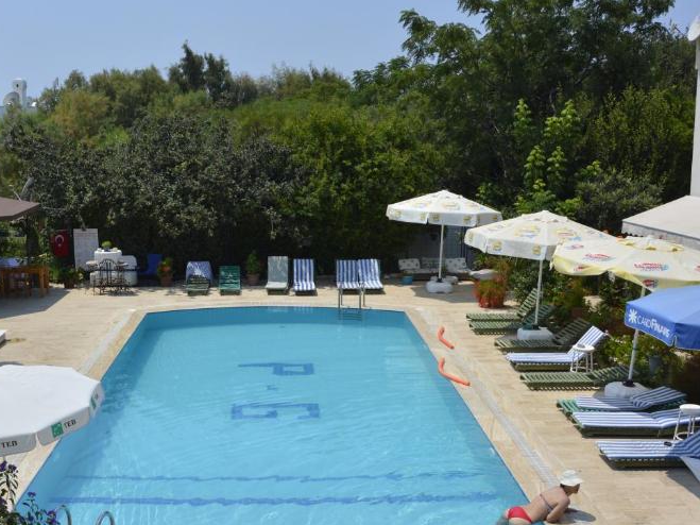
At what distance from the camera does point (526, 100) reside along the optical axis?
3161cm

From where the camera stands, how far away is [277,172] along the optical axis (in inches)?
1082

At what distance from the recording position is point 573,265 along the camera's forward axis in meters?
15.8

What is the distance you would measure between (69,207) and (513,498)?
1838 centimetres

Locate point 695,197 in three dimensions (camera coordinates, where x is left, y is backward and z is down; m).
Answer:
(-8.67, -23.40, -1.63)

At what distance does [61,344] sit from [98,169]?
9.39 m

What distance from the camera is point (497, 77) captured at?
3107 centimetres

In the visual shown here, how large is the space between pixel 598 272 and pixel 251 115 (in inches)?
877

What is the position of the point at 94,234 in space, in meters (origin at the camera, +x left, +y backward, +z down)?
(7.67, -26.28, -0.85)

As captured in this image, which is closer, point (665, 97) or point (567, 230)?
point (567, 230)

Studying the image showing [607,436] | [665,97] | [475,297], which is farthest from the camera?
[665,97]

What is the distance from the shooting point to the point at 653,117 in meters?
28.3

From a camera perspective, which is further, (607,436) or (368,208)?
(368,208)

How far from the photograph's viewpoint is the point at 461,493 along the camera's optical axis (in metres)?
12.5

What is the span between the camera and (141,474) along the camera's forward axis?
12.9 metres

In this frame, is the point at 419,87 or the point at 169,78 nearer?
the point at 419,87

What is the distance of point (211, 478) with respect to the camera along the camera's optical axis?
12.8 meters

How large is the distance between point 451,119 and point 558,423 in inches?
710

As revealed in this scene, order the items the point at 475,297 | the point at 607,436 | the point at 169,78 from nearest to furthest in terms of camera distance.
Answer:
the point at 607,436, the point at 475,297, the point at 169,78

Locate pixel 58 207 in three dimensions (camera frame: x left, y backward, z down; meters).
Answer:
(8.88, -26.70, -1.68)

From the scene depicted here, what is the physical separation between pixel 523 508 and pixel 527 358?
6626 mm

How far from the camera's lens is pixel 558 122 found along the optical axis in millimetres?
28840

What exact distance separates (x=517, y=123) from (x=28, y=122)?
29.6m
